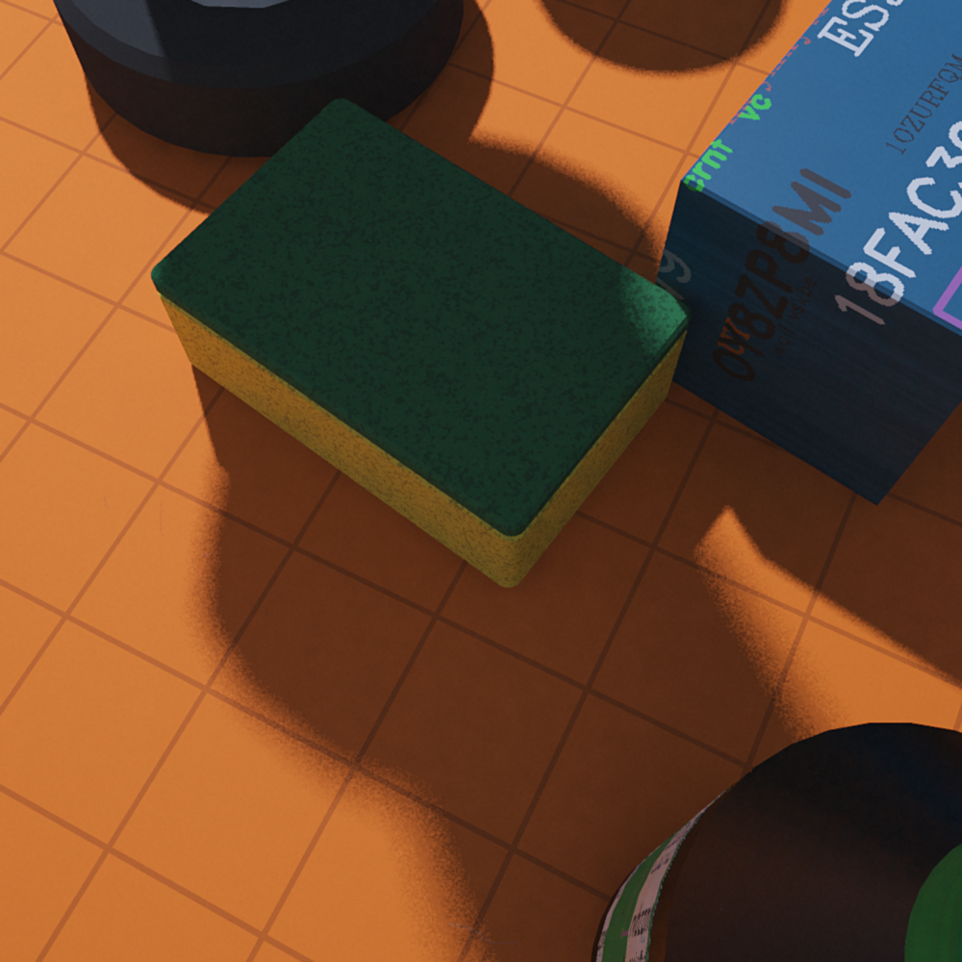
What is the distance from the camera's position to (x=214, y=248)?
26.5 cm

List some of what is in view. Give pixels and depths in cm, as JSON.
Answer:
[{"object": "sponge", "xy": [424, 334], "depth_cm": 25.5}]

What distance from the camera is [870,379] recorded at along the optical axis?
0.243 metres

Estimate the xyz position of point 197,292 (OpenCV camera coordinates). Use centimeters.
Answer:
(-6.7, -4.4, 26.0)

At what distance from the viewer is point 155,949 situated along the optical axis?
0.778ft

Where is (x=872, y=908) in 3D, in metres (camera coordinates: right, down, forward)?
(0.041, 0.045, 0.116)

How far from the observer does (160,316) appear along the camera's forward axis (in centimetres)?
30.5

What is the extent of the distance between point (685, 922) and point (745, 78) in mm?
278

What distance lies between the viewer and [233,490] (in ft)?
0.928

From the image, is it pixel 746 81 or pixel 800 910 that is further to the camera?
pixel 746 81

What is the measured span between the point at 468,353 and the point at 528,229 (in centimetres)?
3.8

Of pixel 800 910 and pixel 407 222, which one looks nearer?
pixel 800 910

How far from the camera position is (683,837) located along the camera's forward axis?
0.160 metres

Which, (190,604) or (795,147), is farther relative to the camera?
(190,604)

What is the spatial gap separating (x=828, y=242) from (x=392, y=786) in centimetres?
15.1

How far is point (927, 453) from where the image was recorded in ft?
0.941

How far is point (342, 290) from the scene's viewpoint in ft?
0.854

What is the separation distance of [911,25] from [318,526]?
18.2cm
